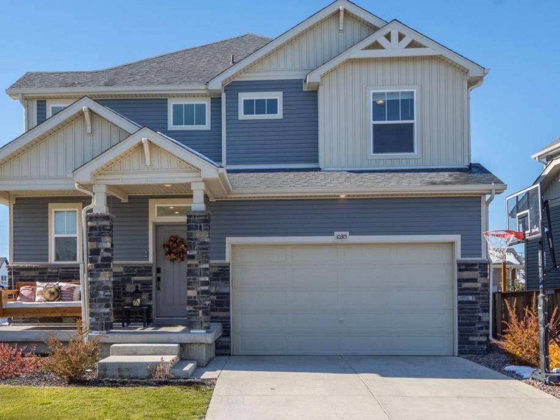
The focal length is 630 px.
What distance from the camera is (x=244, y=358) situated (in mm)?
12330

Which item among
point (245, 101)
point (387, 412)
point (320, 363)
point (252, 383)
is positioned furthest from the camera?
point (245, 101)

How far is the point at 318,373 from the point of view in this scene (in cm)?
1074

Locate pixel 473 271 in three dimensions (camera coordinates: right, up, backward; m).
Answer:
(3.80, -1.22, -12.91)

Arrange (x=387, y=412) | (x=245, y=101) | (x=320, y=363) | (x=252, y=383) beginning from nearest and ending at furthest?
(x=387, y=412), (x=252, y=383), (x=320, y=363), (x=245, y=101)

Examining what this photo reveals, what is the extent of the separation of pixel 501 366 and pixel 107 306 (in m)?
7.11

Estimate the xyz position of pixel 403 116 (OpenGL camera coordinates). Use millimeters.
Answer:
(2668, 2044, -14097)

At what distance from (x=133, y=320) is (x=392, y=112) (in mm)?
7174

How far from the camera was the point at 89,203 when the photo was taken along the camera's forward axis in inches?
542

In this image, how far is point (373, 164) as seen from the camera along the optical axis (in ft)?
46.0

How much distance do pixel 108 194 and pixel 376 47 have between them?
263 inches

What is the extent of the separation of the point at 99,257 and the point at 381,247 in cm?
563

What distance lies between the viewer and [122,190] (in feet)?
41.3

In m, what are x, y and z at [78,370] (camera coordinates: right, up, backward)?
(-3.11, -2.48, -9.51)

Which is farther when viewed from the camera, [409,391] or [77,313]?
[77,313]

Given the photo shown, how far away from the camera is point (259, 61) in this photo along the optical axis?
14540 mm

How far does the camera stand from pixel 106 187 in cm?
1148

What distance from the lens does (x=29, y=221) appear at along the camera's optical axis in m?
13.8

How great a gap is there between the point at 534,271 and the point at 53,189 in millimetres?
13938

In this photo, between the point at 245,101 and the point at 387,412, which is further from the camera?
the point at 245,101

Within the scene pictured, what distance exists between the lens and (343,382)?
10.0 metres

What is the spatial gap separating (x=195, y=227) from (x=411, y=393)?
467 centimetres
